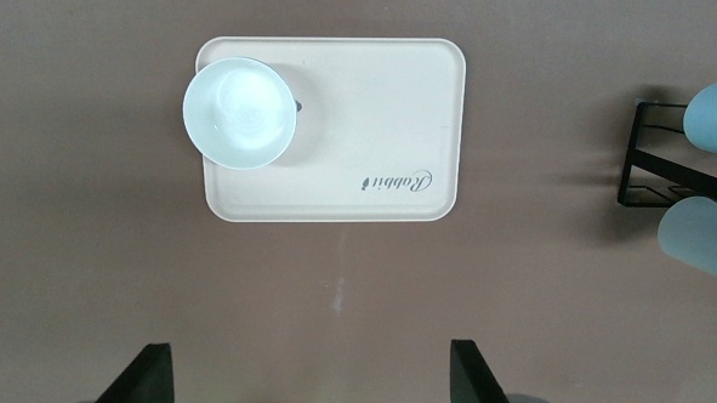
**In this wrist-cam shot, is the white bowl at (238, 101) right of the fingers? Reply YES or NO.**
NO

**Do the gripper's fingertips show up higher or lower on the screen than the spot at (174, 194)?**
In the picture, the gripper's fingertips appear lower than the spot at (174, 194).

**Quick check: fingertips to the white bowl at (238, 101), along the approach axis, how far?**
Estimated 0.379 metres.

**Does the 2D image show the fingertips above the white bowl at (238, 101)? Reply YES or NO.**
NO.

